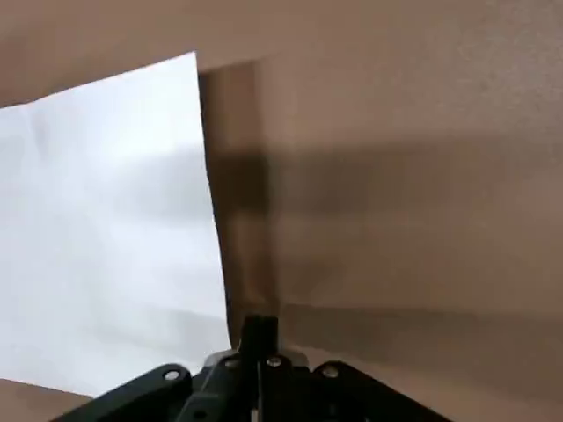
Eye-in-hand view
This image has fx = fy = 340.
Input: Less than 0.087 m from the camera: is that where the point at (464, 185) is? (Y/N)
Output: N.
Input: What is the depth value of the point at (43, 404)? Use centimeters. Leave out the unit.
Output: 27.0
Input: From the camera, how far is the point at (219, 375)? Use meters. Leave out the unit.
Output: 0.102
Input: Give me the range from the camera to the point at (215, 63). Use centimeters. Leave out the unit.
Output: 15.9
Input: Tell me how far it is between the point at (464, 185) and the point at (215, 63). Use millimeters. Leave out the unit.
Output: 121
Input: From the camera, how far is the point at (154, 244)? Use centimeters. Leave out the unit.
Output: 18.9
